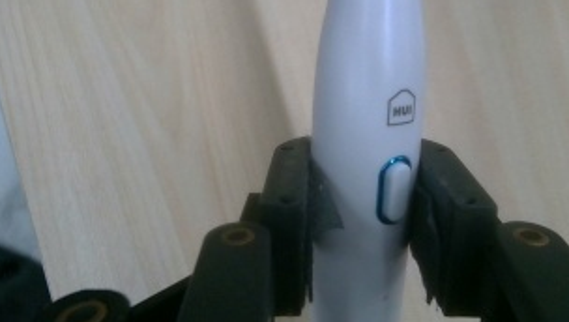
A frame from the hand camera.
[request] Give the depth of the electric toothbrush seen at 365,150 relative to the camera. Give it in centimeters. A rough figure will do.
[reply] 8 centimeters
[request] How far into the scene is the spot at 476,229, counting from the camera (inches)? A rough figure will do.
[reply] 3 inches
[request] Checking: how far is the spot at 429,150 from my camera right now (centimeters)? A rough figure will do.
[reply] 9 centimeters
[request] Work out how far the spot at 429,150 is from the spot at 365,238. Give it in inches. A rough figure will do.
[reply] 1 inch
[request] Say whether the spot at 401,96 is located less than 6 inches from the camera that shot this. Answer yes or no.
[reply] Yes
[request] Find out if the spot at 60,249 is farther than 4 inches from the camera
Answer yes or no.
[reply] Yes
